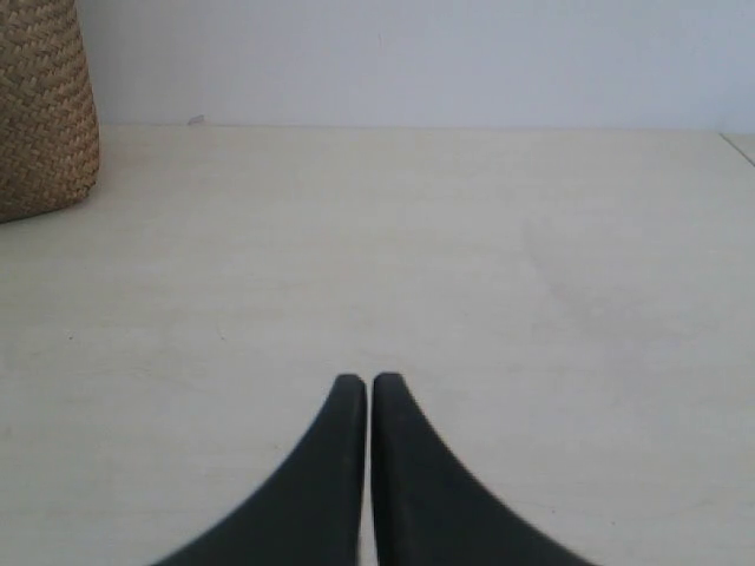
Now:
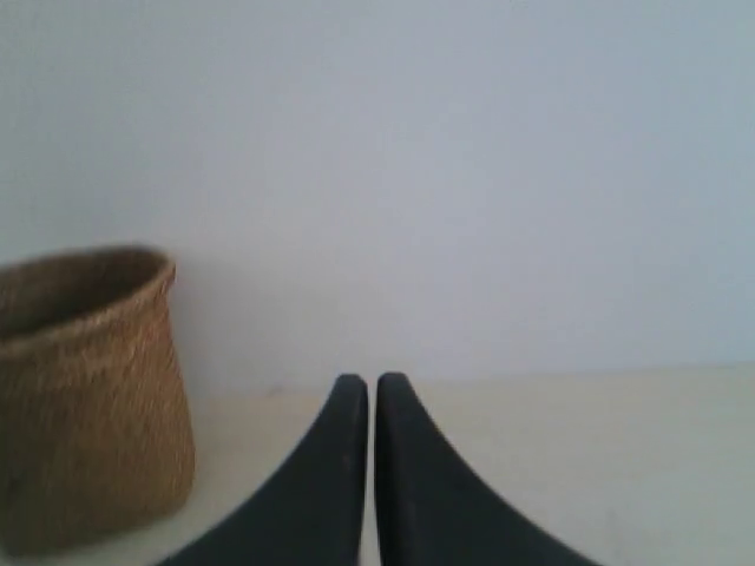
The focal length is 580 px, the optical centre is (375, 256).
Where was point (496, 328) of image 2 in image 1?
[439, 57]
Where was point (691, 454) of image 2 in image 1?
[611, 182]
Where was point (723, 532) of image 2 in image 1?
[629, 234]
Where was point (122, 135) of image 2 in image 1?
out of view
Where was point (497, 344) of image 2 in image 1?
[437, 77]
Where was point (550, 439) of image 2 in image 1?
[476, 164]
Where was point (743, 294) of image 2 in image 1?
[695, 45]
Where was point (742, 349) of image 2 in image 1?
[678, 110]
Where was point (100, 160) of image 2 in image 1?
out of view
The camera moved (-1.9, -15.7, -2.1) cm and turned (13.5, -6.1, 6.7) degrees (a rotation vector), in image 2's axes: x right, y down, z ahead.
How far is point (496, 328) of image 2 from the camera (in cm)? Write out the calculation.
Same point in image 1: (439, 57)
Lens distortion: small
Without the rotation = (439, 57) rotated by (-13.5, 6.1, -6.7) degrees = (482, 189)
Disparity in y = 189 − 328 = -139 px
Pixels from centre = 189 − 256 = -67 px
Depth = (focal length × move down − pixels from centre × move ahead) / disparity = (580 × (-15.7) − (-67) × (-2.1)) / (-139) = (-9106 − 140.7) / (-139) = -9246.7 / (-139) = 66.5 cm
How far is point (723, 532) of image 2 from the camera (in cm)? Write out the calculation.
Same point in image 1: (629, 234)
Lens distortion: small
Without the rotation = (629, 234) rotated by (-13.5, 6.1, -6.7) degrees = (714, 339)
Disparity in y = 339 − 532 = -193 px
Pixels from centre = 339 − 256 = 83 px
Depth = (focal length × move down − pixels from centre × move ahead) / disparity = (580 × (-15.7) − 83 × (-2.1)) / (-193) = (-9106 − (-174.3)) / (-193) = -8931.7 / (-193) = 46.3 cm
